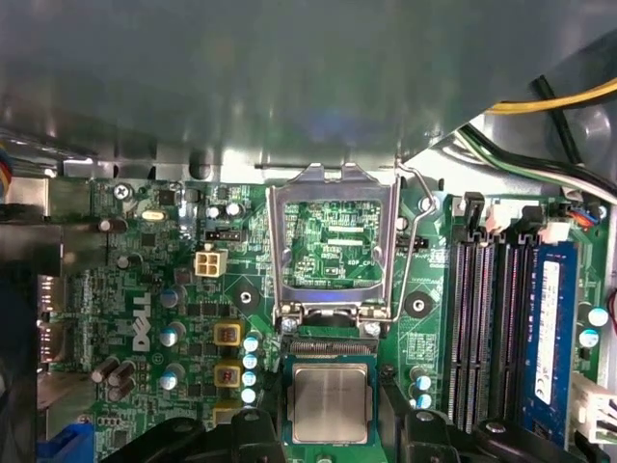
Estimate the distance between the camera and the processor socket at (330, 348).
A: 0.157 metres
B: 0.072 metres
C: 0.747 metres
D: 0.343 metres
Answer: A: 0.157 metres
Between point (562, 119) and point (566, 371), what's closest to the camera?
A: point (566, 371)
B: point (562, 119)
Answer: A: point (566, 371)
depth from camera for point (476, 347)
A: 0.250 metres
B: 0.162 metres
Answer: B: 0.162 metres
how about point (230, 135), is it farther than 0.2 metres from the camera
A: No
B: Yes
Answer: A: No
